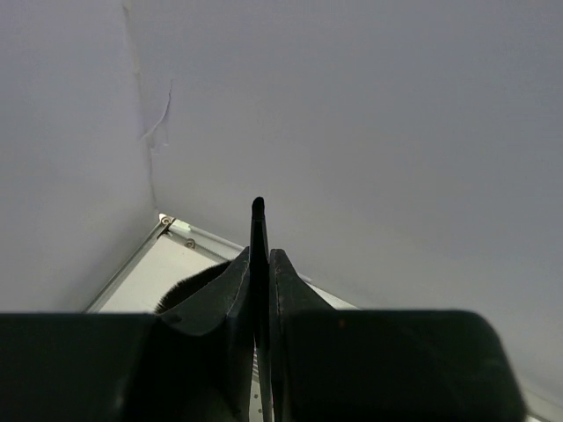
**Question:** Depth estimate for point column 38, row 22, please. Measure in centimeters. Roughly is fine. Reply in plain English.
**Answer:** In camera coordinates, point column 38, row 22 has a depth of 21 centimeters.

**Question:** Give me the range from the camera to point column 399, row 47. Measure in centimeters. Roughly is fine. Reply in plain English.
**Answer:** Point column 399, row 47 has a depth from the camera of 19 centimeters.

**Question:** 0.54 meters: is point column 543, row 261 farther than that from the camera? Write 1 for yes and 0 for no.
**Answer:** 0

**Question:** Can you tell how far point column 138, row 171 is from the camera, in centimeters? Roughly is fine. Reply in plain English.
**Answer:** Point column 138, row 171 appears at a camera distance of 37 centimeters.

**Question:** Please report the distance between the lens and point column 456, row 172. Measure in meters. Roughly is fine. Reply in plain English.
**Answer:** The range from the camera to point column 456, row 172 is 0.24 meters.

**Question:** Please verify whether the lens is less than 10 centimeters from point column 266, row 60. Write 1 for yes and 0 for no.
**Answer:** 0

